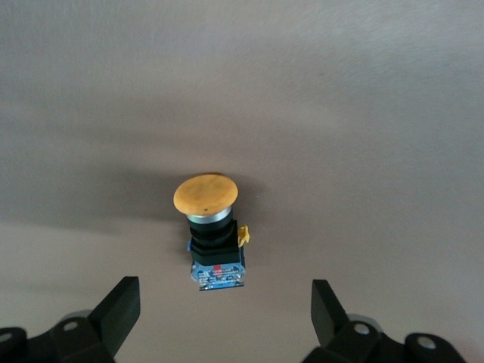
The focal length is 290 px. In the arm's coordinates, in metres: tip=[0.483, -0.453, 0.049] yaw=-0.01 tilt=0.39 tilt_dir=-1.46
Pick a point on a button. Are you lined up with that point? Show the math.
Button: pixel (213, 231)
Where the gripper would land: (226, 261)
Offset right in the image ≈ -0.006 m
Offset up in the image ≈ 0.026 m
Image right, in the arm's axes = (cos(yaw), sin(yaw)) = (cos(-0.01), sin(-0.01)) = (1.000, -0.010)
Image up, in the arm's axes = (-sin(yaw), cos(yaw)) = (0.010, 1.000)
Move = offset right * image right + offset up * image up = -0.006 * (1.000, -0.010) + 0.026 * (0.010, 1.000) = (-0.006, 0.026) m
Goal = tip + move = (0.483, -0.453) + (-0.006, 0.026) = (0.477, -0.427) m
Length of the move = sqrt((-0.006)^2 + 0.026^2) = 0.027 m
Lined up (within 0.02 m)? 0.027 >= 0.02, so no
